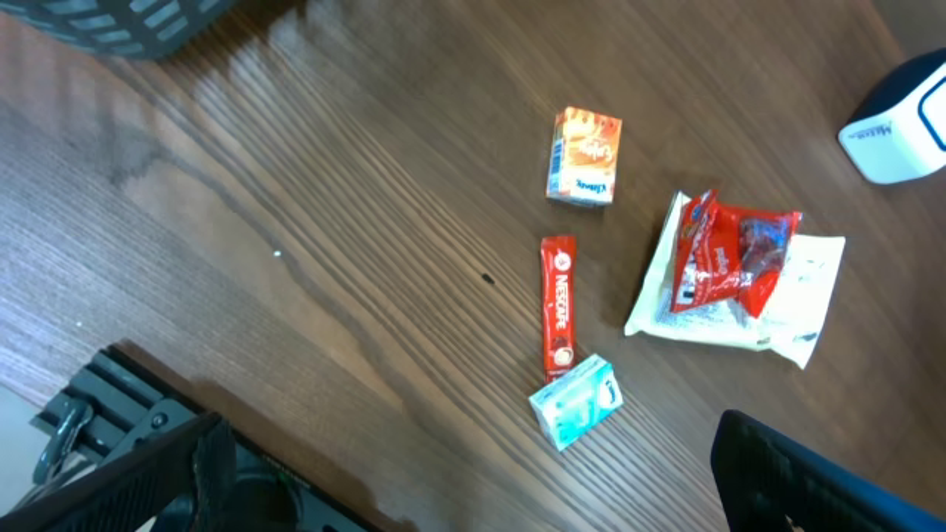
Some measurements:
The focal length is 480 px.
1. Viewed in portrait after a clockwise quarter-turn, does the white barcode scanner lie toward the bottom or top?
Bottom.
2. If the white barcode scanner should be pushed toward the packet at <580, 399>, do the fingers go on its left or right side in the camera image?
Right.
